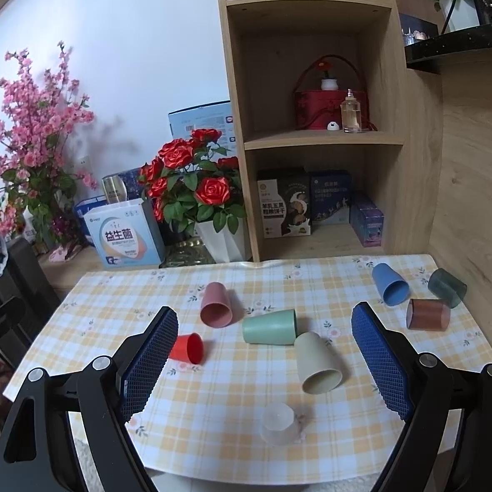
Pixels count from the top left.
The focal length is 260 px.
(1) What gripper opening do I need for the green cup seen at (269, 328) (millimetres)? Answer in JSON.
Solution: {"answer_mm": 66}
(2) Now determine: the brown cup seen at (427, 315) or the checked tablecloth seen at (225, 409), which is farther from the camera? Answer in JSON.
Solution: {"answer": "brown cup"}
(3) Quick one: depth of the green cup seen at (269, 328) (millimetres)? Answer in JSON.
Solution: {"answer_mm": 478}
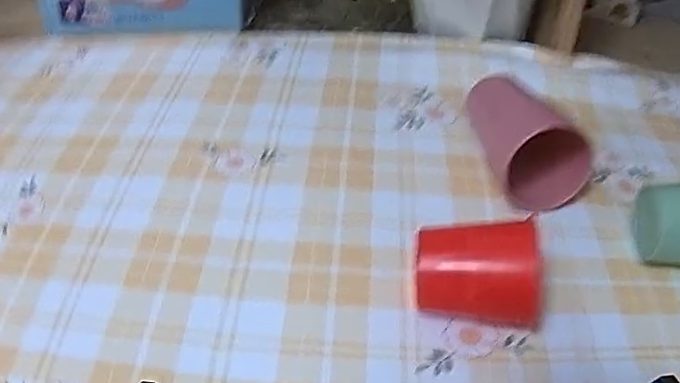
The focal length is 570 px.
(4) What gripper opening do I need for the red cup (millimetres)? Answer in JSON.
Solution: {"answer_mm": 70}
(5) Quick one: depth of the red cup (millimetres)? Answer in JSON.
Solution: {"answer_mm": 300}
